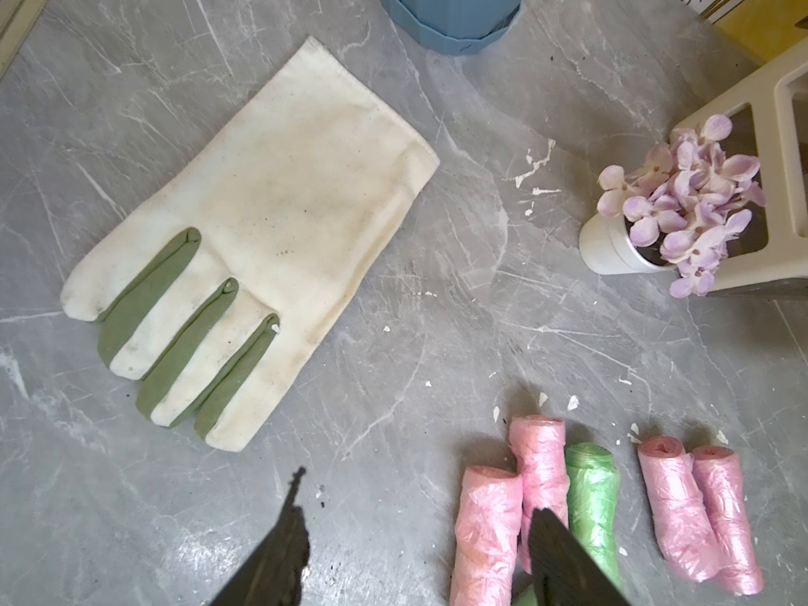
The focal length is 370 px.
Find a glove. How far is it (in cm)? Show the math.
Pixel: (218, 285)
Edges: (139, 379), (387, 107)
Span in the image = √((387 - 139)² + (379 - 107)²) = 368 px
Actual span ≈ 24.5 cm
Distance = focal length × actual span / span in the image = 370 × 24.5 / 368 = 24.6 cm
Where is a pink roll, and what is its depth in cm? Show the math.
Pixel: (489, 507)
Edges: (455, 554), (515, 560)
Span in the image = √((515 - 455)² + (560 - 554)²) = 60 px
Actual span ≈ 3.9 cm
Distance = focal length × actual span / span in the image = 370 × 3.9 / 60 = 24.1 cm
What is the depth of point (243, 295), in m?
0.241
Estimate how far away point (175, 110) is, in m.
0.252
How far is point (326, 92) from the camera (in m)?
0.276
